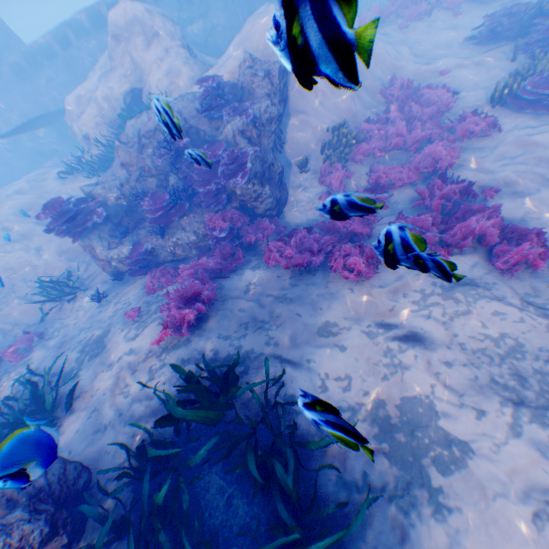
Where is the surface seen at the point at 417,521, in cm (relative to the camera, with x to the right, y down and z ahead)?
(180, 310, 345)

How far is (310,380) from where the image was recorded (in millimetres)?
4656

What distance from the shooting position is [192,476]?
4.06 metres

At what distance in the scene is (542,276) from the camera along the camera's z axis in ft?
17.0

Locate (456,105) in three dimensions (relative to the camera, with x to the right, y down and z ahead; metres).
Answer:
(6.53, -6.04, 9.83)

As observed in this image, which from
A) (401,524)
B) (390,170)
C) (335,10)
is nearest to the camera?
(335,10)

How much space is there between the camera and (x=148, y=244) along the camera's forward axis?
8727 mm

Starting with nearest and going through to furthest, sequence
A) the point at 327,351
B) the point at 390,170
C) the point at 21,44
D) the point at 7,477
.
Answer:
1. the point at 7,477
2. the point at 327,351
3. the point at 390,170
4. the point at 21,44

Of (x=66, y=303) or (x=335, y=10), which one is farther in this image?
(x=66, y=303)

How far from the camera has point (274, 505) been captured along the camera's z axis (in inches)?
144

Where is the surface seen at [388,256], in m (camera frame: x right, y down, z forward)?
(0.97, -0.15, 2.33)

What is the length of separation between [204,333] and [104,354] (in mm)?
2853

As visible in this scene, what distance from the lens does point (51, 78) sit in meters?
18.2

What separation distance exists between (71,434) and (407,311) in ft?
22.3

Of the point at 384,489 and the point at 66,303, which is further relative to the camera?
the point at 66,303

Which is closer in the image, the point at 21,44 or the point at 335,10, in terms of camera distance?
the point at 335,10

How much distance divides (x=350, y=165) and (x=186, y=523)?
1007cm

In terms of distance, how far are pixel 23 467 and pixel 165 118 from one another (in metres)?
4.10

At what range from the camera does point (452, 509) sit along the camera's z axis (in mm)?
3473

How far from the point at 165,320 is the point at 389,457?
4.85 meters

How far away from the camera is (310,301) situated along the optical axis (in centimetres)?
579

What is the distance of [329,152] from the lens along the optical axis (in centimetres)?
991

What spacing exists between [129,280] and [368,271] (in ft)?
25.6
